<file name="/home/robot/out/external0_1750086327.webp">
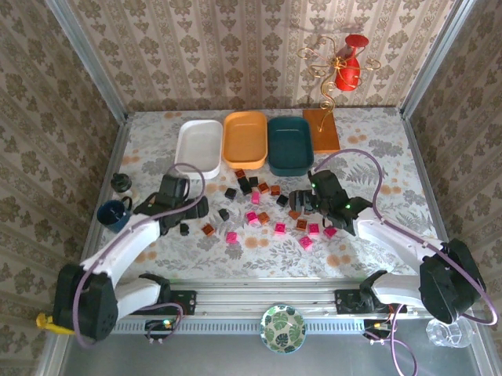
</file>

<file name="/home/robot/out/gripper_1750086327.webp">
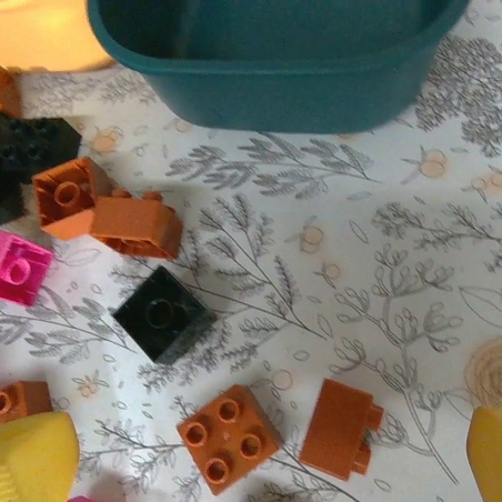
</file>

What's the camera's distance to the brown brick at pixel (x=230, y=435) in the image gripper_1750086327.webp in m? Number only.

0.173

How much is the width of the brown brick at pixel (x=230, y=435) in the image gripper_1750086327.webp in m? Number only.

0.034

